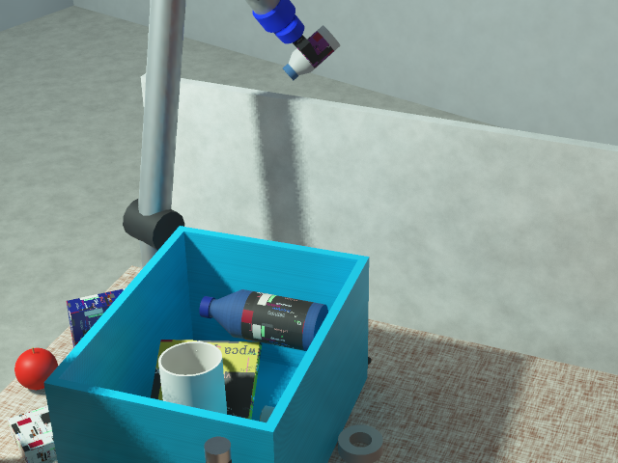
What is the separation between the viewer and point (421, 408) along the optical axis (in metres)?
1.632

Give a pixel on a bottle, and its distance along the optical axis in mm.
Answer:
(266, 317), 1487 mm

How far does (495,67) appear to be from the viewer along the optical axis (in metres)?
4.343

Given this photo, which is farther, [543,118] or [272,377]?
[543,118]

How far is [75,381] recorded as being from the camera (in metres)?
1.397

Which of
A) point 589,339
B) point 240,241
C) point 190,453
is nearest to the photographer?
point 190,453

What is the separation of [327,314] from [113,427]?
0.317m

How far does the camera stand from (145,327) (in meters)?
1.575

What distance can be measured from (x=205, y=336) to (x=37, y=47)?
3.881m

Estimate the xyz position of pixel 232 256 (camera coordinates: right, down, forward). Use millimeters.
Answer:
(-115, 37, 1649)

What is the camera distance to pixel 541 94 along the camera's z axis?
4264mm

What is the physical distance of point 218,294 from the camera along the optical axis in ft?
5.561

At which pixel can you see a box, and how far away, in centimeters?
(34, 435), 155.0 centimeters

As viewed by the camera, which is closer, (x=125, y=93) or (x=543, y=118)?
(x=543, y=118)

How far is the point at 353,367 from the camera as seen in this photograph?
5.246 feet

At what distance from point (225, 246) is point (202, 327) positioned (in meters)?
0.167

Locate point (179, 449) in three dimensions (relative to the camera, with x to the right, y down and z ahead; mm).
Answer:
(-157, 263, 1325)

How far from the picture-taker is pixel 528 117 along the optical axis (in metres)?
4.344

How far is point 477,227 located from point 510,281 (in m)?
0.110
